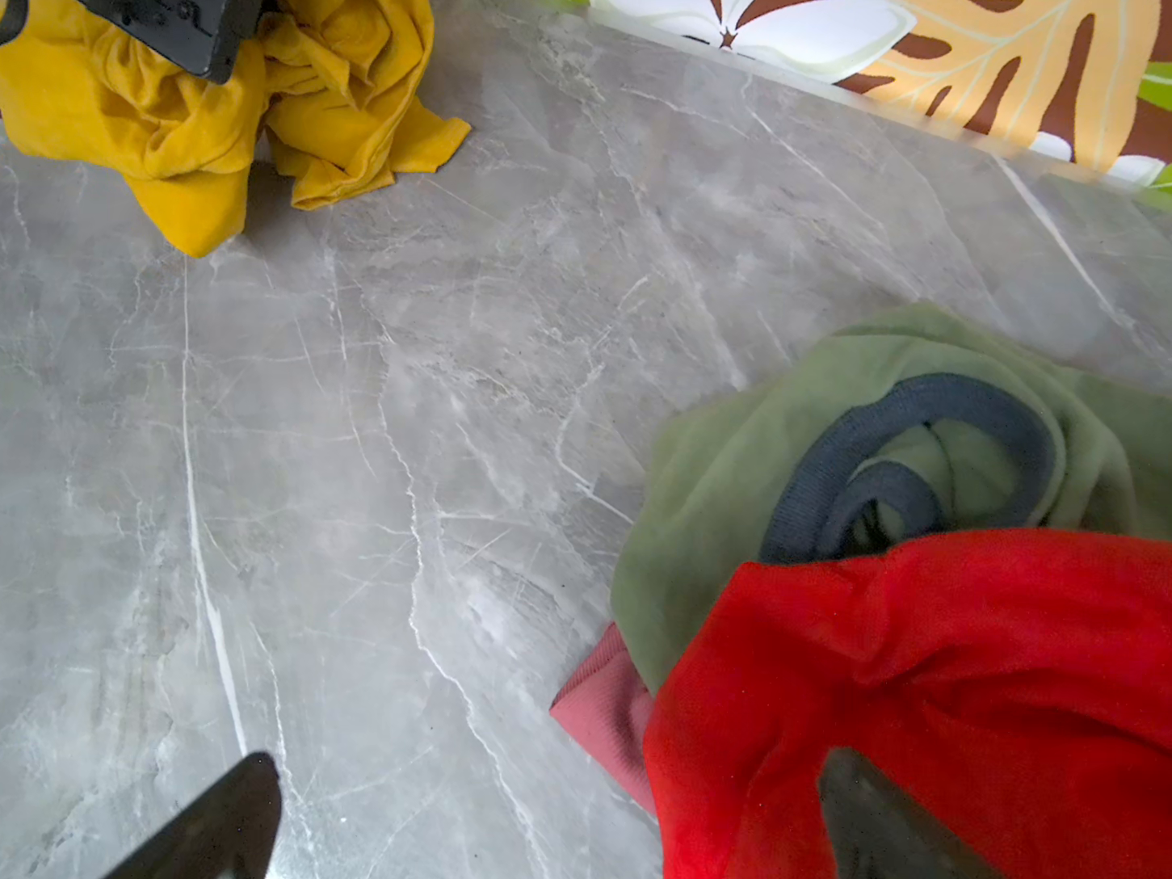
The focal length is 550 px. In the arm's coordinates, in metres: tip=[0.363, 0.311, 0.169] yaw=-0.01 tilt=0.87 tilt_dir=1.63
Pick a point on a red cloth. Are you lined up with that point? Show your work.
Red cloth: pixel (1077, 687)
Spot straight below the gripper: (568, 743)
Gap right in the picture ≈ 0.117 m
Gap up in the picture ≈ 0.015 m
Picture right, in the arm's axes = (cos(yaw), sin(yaw)) = (cos(-0.01), sin(-0.01)) = (1.000, -0.010)
Picture up, in the arm's axes = (-sin(yaw), cos(yaw)) = (0.010, 1.000)
Move = gap right × picture right + gap up × picture up = 0.117 × (1.000, -0.010) + 0.015 × (0.010, 1.000) = (0.117, 0.014) m
Goal = tip + move = (0.363, 0.311) + (0.117, 0.014) = (0.480, 0.325) m
Length of the move = √(0.117² + 0.014²) = 0.118 m
Lined up (within 0.02 m)? 0.118 ≥ 0.02, so no
